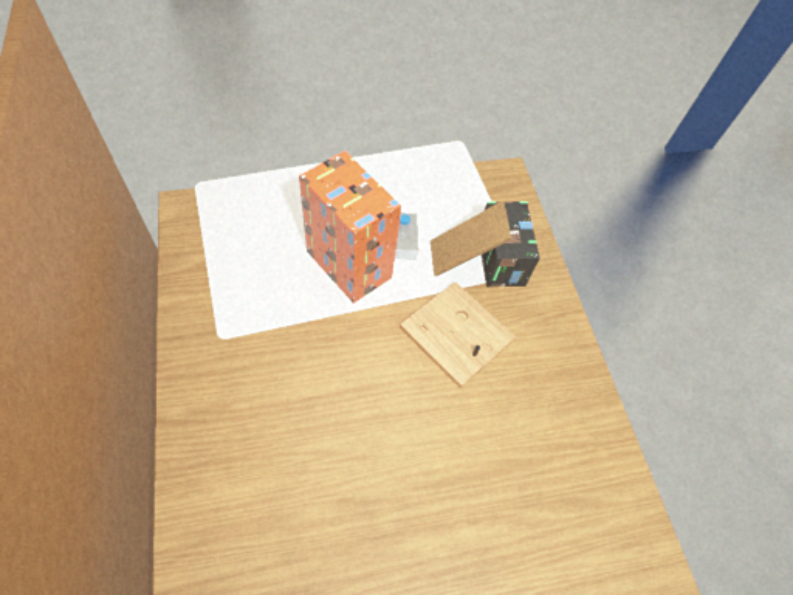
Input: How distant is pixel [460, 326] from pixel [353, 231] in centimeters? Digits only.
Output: 28
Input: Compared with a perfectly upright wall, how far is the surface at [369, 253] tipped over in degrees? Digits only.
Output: 0
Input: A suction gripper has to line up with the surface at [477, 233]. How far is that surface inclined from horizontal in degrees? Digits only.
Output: 45
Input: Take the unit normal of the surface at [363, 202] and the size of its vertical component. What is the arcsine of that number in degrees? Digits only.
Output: 90
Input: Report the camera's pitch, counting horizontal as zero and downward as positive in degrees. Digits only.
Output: 59
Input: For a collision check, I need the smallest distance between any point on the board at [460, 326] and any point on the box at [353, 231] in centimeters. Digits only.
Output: 9
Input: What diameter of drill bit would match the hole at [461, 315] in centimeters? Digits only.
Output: 2
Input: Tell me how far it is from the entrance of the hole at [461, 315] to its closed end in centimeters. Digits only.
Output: 1
